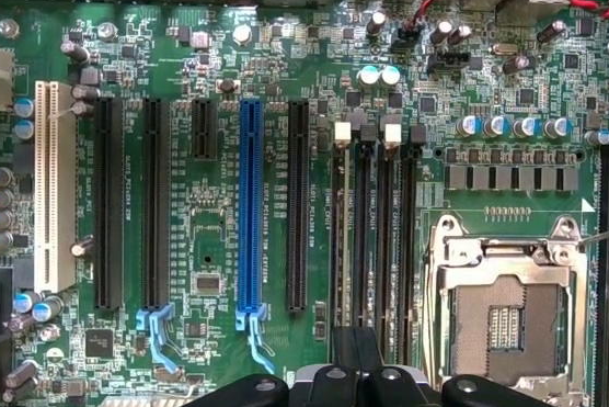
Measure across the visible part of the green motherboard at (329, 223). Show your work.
Real span ~ 15.6 cm
Edge pixels: (328, 9), (330, 357)
Span in the image = sqrt((330 - 328)**2 + (357 - 9)**2) = 348 px
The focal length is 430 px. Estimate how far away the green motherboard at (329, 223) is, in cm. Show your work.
Distance = focal length * real span / span in the image = 430 * 15.6 / 348 = 19.3 cm
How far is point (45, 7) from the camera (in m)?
0.186
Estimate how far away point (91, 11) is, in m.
0.187
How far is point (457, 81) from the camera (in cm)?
19.5
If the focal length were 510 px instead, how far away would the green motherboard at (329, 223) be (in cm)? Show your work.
Distance = focal length * real span / span in the image = 510 * 15.6 / 348 = 22.9 cm
